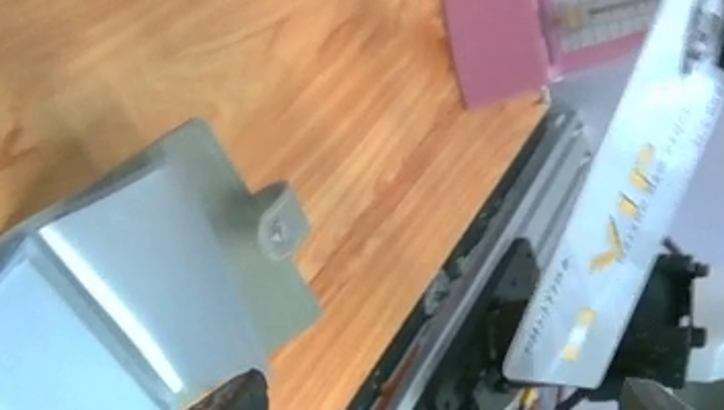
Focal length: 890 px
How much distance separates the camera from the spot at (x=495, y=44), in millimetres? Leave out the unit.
626
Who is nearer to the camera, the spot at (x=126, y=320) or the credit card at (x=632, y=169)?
credit card at (x=632, y=169)
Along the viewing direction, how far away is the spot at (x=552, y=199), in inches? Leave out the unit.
30.2
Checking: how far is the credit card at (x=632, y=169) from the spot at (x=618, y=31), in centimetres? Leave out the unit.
46.8
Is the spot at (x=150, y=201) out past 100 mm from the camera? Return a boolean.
true
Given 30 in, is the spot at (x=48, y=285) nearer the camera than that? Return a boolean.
true
